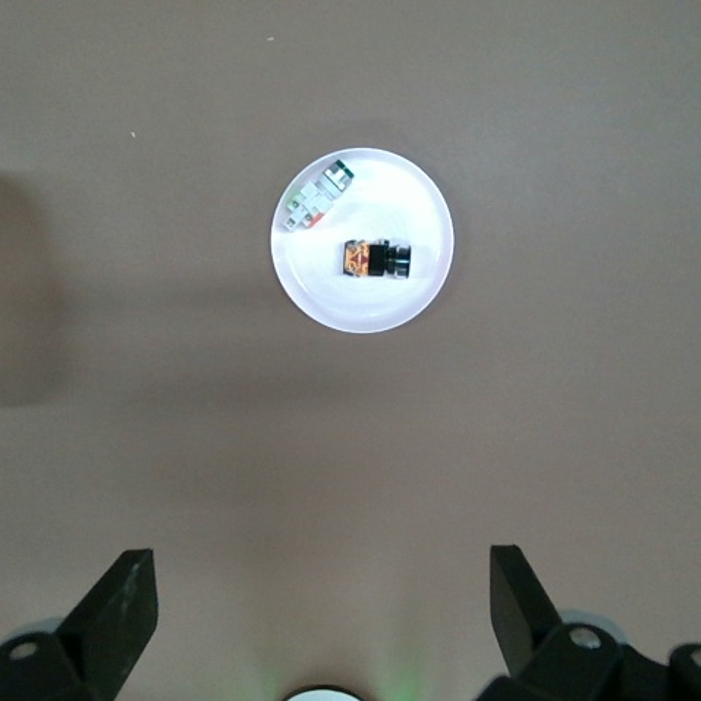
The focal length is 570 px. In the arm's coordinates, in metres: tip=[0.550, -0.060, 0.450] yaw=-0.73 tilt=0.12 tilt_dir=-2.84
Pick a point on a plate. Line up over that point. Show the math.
Plate: pixel (371, 313)
Going straight down, the gripper lands at: (371, 315)
Offset right in the image: about 0.001 m
Offset up in the image: about 0.002 m
Image right, in the arm's axes = (cos(yaw), sin(yaw)) = (cos(-0.73), sin(-0.73)) = (0.745, -0.667)
Image up, in the arm's axes = (-sin(yaw), cos(yaw)) = (0.667, 0.745)
Move = offset right * image right + offset up * image up = 0.001 * (0.745, -0.667) + 0.002 * (0.667, 0.745) = (0.002, 0.001) m
Target = tip + move = (0.550, -0.060) + (0.002, 0.001) = (0.552, -0.059) m
Distance to move = sqrt(0.002^2 + 0.001^2) = 0.002 m
Lined up before the move (within 0.02 m)? 0.002 < 0.02, so yes
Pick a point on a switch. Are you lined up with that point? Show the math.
Switch: pixel (374, 258)
Going straight down, the gripper lands at: (371, 315)
Offset right in the image: about 0.005 m
Offset up in the image: about 0.061 m
Image right, in the arm's axes = (cos(yaw), sin(yaw)) = (cos(-0.73), sin(-0.73)) = (0.745, -0.667)
Image up, in the arm's axes = (-sin(yaw), cos(yaw)) = (0.667, 0.745)
Move = offset right * image right + offset up * image up = 0.005 * (0.745, -0.667) + 0.061 * (0.667, 0.745) = (0.044, 0.042) m
Target = tip + move = (0.550, -0.060) + (0.044, 0.042) = (0.594, -0.018) m
Distance to move = sqrt(0.044^2 + 0.042^2) = 0.061 m
Lined up (within 0.02 m)? 0.061 >= 0.02, so no
